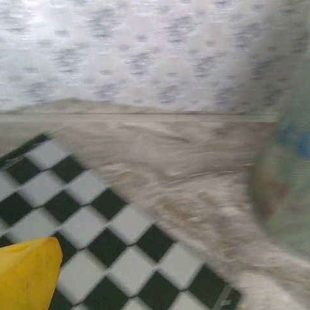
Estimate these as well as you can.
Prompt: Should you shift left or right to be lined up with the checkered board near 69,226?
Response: I'm going with left.

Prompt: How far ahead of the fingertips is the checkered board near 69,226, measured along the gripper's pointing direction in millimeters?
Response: Approx. 166 mm.

